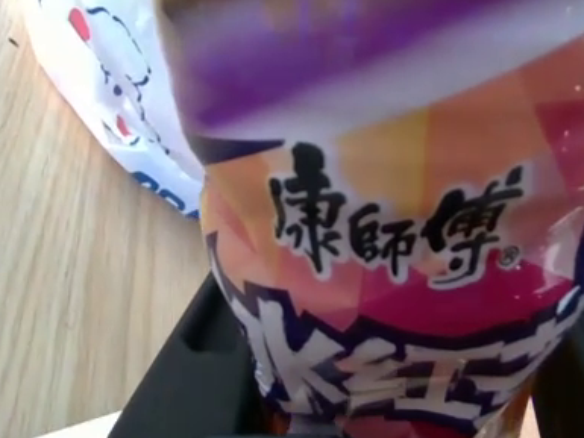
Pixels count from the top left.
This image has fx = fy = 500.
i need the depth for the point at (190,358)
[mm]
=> About 82 mm.
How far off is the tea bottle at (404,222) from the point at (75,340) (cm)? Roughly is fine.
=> About 18 cm.
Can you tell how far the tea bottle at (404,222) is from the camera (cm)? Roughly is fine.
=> About 6 cm.
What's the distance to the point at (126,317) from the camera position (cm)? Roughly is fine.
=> About 23 cm.
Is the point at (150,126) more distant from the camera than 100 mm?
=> Yes.
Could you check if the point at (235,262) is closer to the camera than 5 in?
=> Yes.
